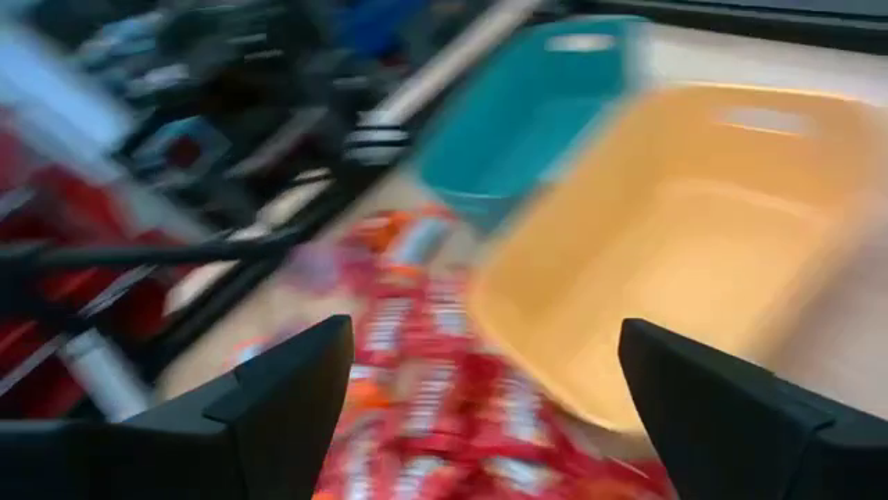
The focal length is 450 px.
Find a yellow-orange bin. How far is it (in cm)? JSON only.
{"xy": [691, 231], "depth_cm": 30.7}
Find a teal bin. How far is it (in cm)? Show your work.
Location: (534, 102)
Edges: (490, 61), (574, 142)
Span in the image = √((574 - 490)² + (142 - 61)²) = 117 px
Physical span ≈ 11.4 cm
Depth = focal length × physical span / span in the image = 450 × 11.4 / 117 = 43.8 cm
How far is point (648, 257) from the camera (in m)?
0.312
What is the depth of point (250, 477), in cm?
6.1
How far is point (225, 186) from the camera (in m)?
0.351
